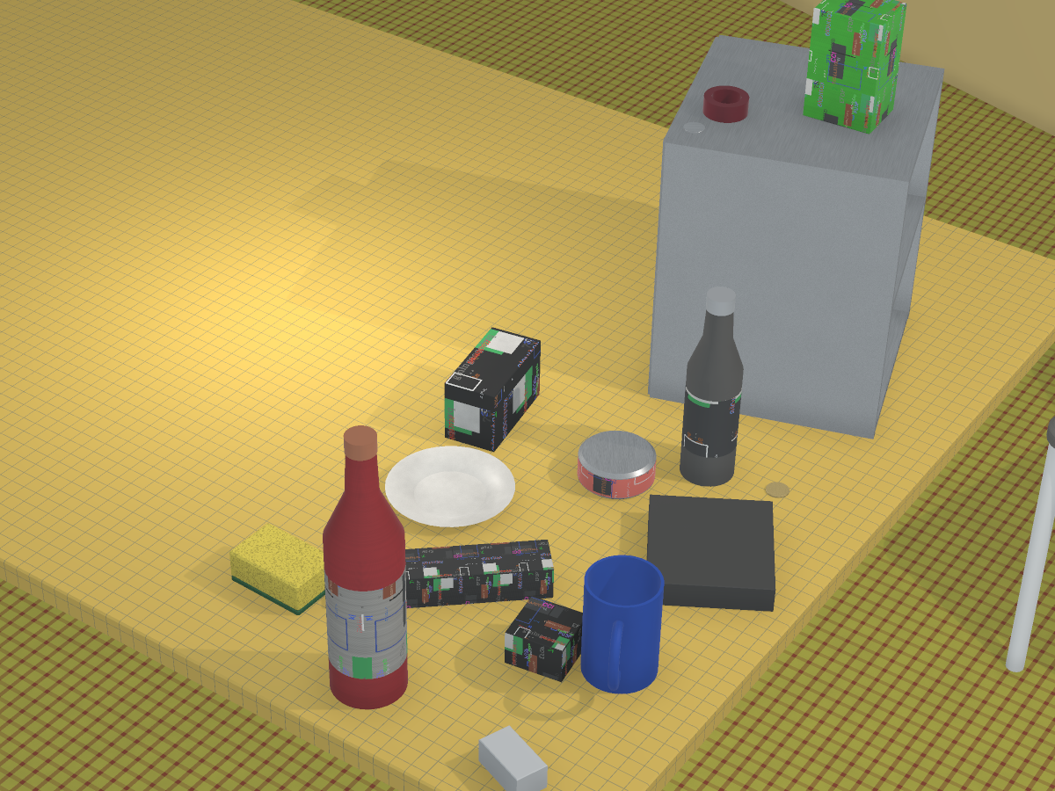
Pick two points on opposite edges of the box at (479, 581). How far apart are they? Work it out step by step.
Actual span ≈ 5.9 cm
Endpoints: (477, 544), (481, 602)
Span in pixels = √((481 - 477)² + (602 - 544)²) = 58 px
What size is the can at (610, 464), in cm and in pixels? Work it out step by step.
Actual span ≈ 8.3 cm
Endpoints: (578, 464), (655, 464)
Span in pixels = 655 - 578 = 77 px
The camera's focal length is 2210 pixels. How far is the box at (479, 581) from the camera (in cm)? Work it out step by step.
Distance from the camera = focal length × actual span / span in pixels = 2210 × 5.9 / 58 = 224.8 cm
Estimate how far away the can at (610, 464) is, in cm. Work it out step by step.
Distance from the camera = focal length × actual span / span in pixels = 2210 × 8.3 / 77 = 238.2 cm
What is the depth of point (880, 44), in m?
2.294
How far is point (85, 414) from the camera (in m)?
2.487
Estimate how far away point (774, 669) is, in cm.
339.0
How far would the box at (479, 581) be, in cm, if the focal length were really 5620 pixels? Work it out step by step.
Distance from the camera = focal length × actual span / span in pixels = 5620 × 5.9 / 58 = 571.7 cm
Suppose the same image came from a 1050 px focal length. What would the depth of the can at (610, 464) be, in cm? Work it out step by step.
Distance from the camera = focal length × actual span / span in pixels = 1050 × 8.3 / 77 = 113.2 cm
